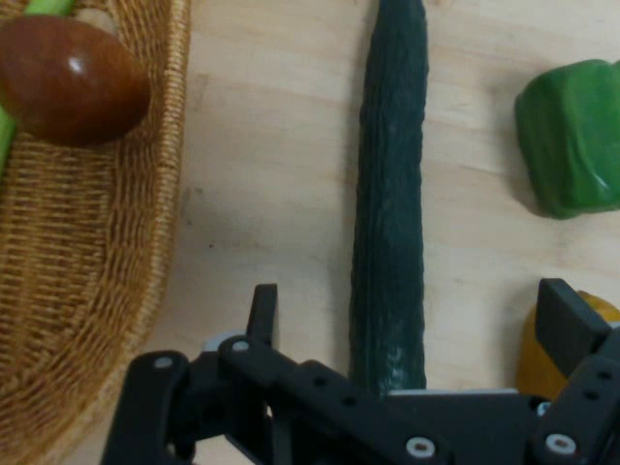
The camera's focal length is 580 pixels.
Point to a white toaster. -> I don't see any white toaster in this image.
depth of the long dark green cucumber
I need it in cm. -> In camera coordinates, the long dark green cucumber has a depth of 30.5 cm.
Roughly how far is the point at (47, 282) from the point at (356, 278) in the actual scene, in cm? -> The 3D distance between the point at (47, 282) and the point at (356, 278) comes to 16.4 cm.
